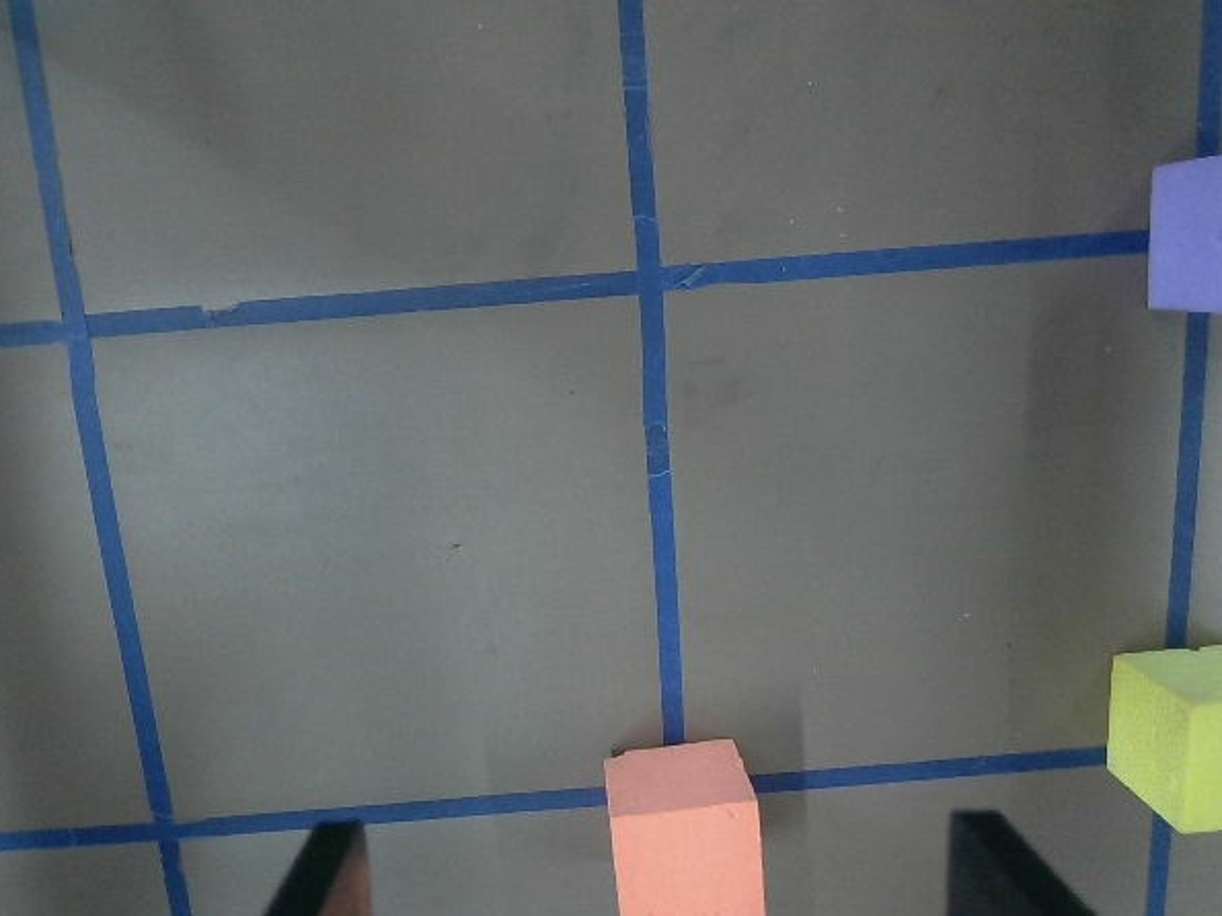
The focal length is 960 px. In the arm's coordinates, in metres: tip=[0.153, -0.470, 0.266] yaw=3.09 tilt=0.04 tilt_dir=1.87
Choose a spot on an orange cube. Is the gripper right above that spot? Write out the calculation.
Orange cube: at (684, 810)
Where the gripper would land: (600, 531)
Gap right in the image ≈ 0.031 m
Gap up in the image ≈ -0.108 m
Image right, in the arm's axes = (cos(yaw), sin(yaw)) = (cos(3.09), sin(3.09)) = (-0.999, 0.052)
Image up, in the arm's axes = (-sin(yaw), cos(yaw)) = (-0.052, -0.999)
Move = gap right · image right + gap up · image up = 0.031 · (-0.999, 0.052) + (-0.108) · (-0.052, -0.999) = (-0.025, 0.110) m
Goal = tip + move = (0.153, -0.470) + (-0.025, 0.110) = (0.128, -0.360) m
Distance to move = √((-0.025)² + 0.110²) = 0.113 m
Lined up (within 0.02 m)? 0.113 ≥ 0.02, so no
